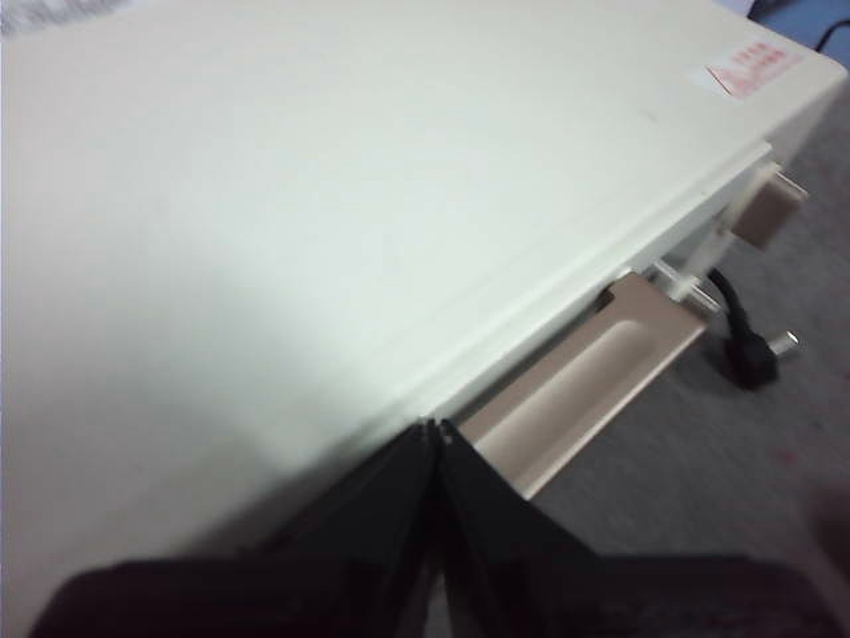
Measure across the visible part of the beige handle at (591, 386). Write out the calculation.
Actual size: about 2.3 cm
Edges: (554, 348), (616, 412)
Apparent size = sqrt((616 - 554)^2 + (412 - 348)^2) = 89 px
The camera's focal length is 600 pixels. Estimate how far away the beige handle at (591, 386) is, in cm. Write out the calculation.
Distance from the camera = focal length * actual size / apparent size = 600 * 2.3 / 89 = 15.5 cm
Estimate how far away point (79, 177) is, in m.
0.166
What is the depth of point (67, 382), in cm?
13.0
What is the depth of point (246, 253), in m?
0.155
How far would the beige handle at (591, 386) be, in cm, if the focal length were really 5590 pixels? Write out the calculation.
Distance from the camera = focal length * actual size / apparent size = 5590 * 2.3 / 89 = 144.5 cm
